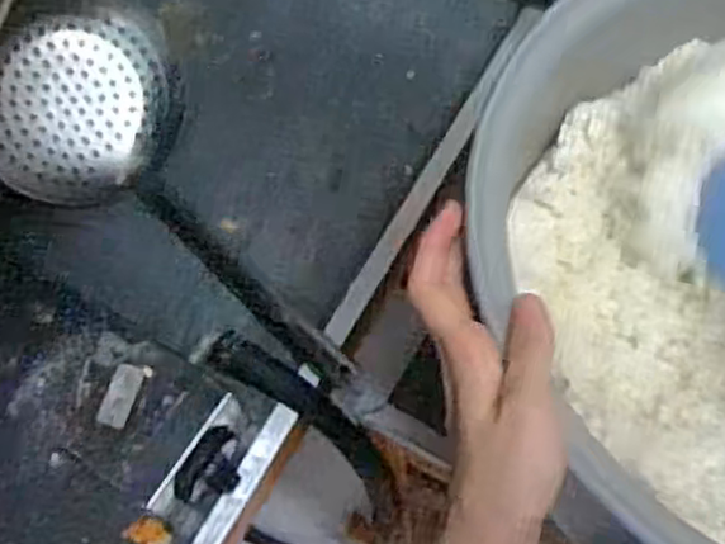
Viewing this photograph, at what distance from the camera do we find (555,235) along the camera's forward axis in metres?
0.50

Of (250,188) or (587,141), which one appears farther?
(250,188)

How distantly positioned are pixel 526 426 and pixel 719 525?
0.13 metres

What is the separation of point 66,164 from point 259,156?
0.485 feet

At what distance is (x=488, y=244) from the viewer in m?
0.42

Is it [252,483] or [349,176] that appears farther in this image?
[349,176]

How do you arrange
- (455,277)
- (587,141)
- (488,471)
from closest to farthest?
(488,471) < (455,277) < (587,141)

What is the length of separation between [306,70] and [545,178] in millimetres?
305

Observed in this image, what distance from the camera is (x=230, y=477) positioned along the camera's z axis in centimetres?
62.1

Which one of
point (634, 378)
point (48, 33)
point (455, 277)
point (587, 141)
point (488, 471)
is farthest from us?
point (48, 33)

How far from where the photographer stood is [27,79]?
0.70 metres

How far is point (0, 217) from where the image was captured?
27.15 inches

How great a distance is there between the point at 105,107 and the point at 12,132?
0.07 m

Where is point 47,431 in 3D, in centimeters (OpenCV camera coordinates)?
(-21.1, 10.5, 63.1)

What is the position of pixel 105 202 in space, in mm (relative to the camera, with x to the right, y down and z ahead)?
(-199, -55, 717)

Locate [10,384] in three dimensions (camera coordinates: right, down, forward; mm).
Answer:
(-238, 75, 634)

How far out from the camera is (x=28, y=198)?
0.70 m

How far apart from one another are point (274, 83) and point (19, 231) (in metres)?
0.23

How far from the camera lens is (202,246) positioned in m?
0.71

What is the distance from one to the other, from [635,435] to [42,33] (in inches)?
20.85

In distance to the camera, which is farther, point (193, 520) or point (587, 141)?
point (193, 520)

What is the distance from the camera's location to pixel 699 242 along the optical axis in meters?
0.48

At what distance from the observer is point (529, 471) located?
36.0 centimetres
